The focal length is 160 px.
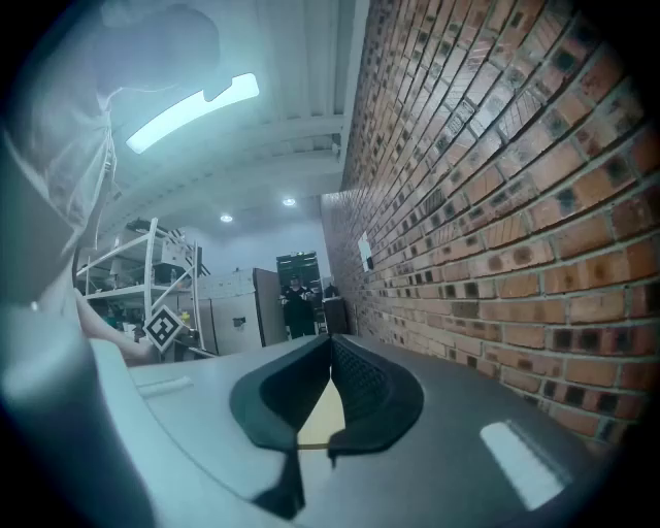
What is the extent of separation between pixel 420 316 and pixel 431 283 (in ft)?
0.652

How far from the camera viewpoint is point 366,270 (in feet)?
4.553

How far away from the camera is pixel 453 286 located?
1.399 feet

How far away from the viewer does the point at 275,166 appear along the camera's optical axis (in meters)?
1.608

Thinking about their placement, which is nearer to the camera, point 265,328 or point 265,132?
point 265,132

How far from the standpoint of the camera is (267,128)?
123.4 centimetres

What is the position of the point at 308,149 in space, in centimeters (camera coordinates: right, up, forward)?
(-27.0, 129.5, 163.1)

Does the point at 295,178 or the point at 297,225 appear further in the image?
the point at 297,225

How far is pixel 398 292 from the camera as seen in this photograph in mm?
831

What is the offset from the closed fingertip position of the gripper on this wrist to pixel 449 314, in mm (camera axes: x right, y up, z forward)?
(419, -146, 346)

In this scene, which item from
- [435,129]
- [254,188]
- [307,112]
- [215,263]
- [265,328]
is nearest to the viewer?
[435,129]

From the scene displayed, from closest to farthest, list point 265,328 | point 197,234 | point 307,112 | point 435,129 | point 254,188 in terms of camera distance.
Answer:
point 435,129 < point 307,112 < point 254,188 < point 265,328 < point 197,234

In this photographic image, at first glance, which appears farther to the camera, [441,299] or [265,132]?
[265,132]

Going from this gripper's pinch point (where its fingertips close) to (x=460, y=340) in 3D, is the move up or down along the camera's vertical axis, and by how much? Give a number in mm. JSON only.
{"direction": "down", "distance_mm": 224}

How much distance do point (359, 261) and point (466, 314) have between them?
4.060 ft

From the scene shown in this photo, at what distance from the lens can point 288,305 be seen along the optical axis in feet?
9.662

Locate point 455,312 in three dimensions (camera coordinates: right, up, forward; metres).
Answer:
(0.411, -0.185, 0.421)

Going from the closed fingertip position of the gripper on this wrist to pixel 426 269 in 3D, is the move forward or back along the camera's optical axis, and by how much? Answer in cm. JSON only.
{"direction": "forward", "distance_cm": 45.6}

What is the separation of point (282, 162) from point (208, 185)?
0.971 meters

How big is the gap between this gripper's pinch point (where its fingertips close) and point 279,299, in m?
3.103

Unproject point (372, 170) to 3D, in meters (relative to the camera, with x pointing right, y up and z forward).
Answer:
(0.254, 0.534, 0.869)

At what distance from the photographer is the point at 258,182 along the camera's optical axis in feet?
5.106

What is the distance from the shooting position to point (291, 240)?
5417mm

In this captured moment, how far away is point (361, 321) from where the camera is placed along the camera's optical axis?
1.933 meters

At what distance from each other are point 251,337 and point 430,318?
2.486 m

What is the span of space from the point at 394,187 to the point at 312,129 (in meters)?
1.197

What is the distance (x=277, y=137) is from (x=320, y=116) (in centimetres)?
48.7
